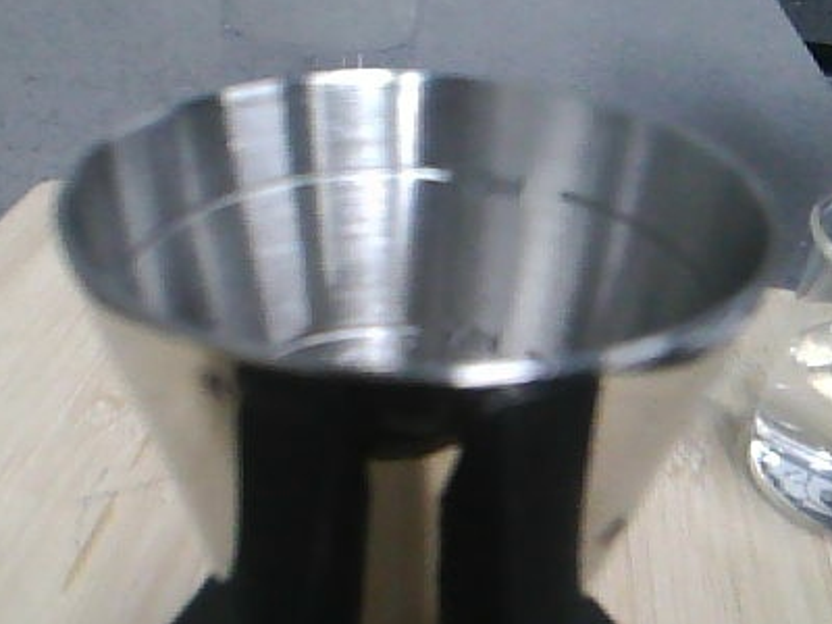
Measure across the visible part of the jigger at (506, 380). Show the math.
Actual size ≈ 5.2 cm
Edges: (197, 523), (764, 263)
Apparent size = sqrt((764 - 197)^2 + (523 - 263)^2) = 624 px
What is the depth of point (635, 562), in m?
0.208
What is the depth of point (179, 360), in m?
0.060
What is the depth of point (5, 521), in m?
0.201
